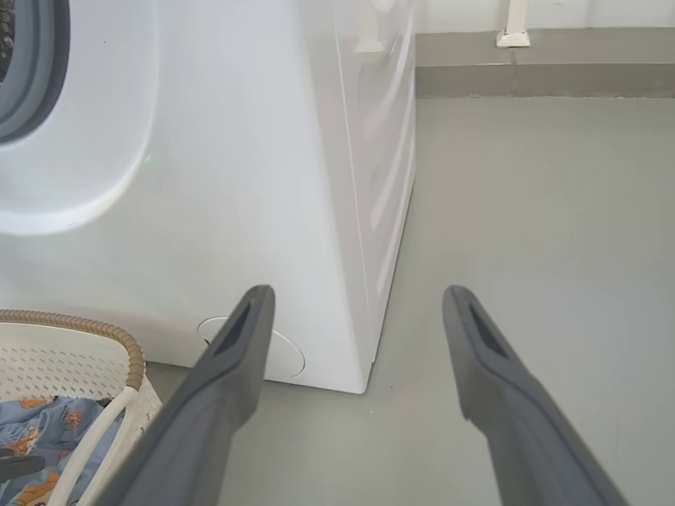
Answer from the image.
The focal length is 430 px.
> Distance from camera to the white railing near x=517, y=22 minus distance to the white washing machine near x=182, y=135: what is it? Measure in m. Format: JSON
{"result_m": 0.587}
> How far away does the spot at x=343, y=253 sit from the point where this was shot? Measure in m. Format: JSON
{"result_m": 0.281}
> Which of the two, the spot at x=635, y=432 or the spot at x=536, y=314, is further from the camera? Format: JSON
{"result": "spot at x=536, y=314"}
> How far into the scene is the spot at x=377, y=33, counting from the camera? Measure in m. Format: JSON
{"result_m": 0.313}
